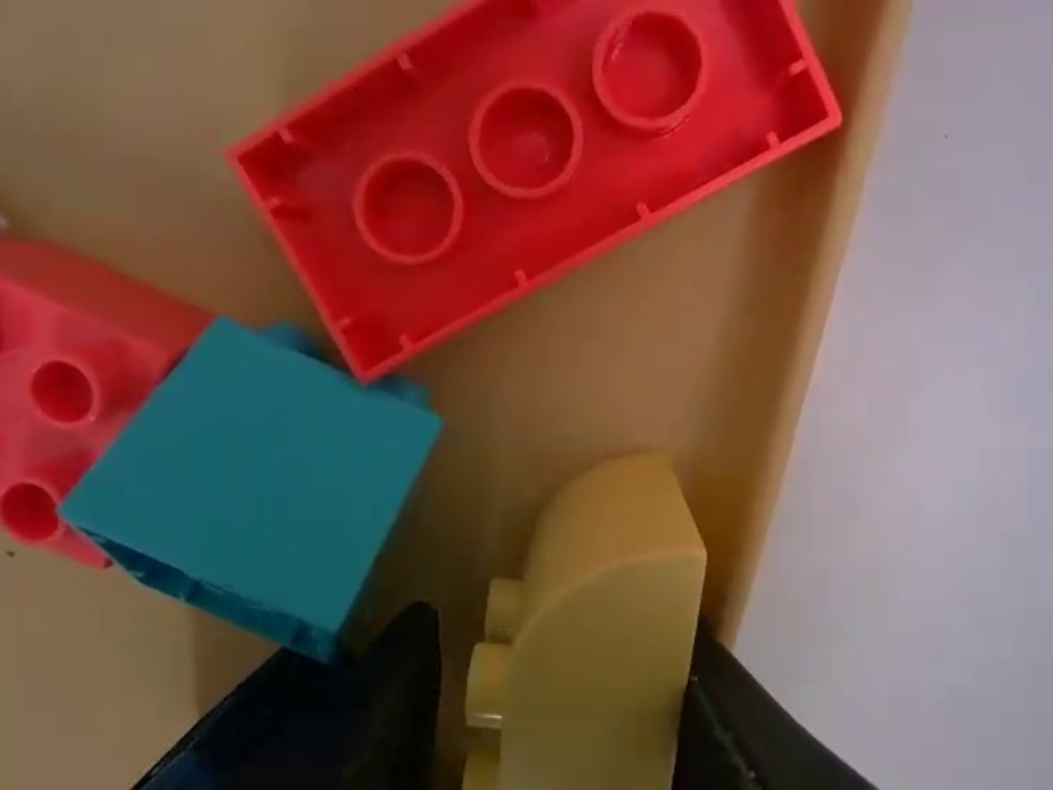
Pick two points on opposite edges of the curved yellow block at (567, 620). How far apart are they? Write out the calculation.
True size ≈ 2.6 cm
Edges: (487, 607), (693, 641)
Apparent size = √((693 − 487)² + (641 − 607)²) = 209 px
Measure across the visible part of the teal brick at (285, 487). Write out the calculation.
True size ≈ 3.1 cm
Edges: (135, 417), (386, 535)
Apparent size = √((386 − 135)² + (535 − 417)²) = 277 px
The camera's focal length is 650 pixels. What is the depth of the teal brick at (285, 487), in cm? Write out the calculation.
Depth = focal length × true size ÷ apparent size = 650 × 3.1 ÷ 277 = 7.3 cm
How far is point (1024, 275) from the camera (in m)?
0.090
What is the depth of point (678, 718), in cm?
7.3
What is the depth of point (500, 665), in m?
0.073
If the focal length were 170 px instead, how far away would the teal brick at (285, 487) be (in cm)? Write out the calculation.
Depth = focal length × true size ÷ apparent size = 170 × 3.1 ÷ 277 = 1.9 cm
